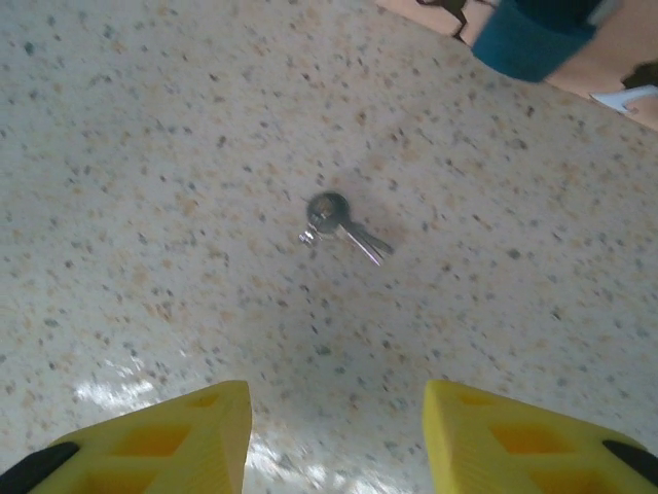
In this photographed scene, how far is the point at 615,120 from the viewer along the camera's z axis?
135mm

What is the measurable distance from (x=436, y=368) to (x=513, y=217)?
56mm

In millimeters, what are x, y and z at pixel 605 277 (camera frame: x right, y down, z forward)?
(91, 9, 133)

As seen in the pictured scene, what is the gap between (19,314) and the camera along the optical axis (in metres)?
0.132

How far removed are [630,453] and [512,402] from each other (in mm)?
20

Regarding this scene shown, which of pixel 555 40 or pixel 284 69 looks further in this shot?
pixel 284 69

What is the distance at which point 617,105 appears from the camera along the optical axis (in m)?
0.130

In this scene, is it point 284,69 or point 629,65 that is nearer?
point 629,65

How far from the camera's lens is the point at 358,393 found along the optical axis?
0.430 ft

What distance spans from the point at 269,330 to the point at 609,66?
12.9cm

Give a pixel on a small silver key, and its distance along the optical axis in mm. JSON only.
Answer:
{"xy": [338, 221], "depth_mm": 133}

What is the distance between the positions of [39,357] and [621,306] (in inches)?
7.62

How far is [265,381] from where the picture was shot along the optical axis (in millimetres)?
131

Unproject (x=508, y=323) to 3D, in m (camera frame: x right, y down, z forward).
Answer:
(0.059, 0.024, 0.132)

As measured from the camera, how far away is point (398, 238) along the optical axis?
0.437 ft

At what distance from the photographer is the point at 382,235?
0.437ft

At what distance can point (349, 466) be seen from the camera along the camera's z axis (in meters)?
0.130

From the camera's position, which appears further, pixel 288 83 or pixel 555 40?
pixel 288 83
